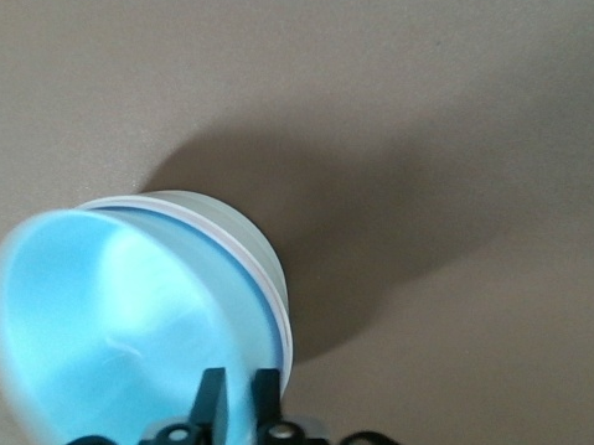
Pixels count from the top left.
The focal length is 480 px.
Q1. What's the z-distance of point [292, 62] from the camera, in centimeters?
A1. 19.1 cm.

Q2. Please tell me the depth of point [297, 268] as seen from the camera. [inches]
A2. 8.6 in.

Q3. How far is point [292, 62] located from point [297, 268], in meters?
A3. 0.089 m.

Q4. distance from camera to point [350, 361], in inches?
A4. 9.1 in.

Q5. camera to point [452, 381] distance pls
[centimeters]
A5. 22.6 cm.

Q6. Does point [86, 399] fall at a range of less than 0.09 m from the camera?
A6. No.

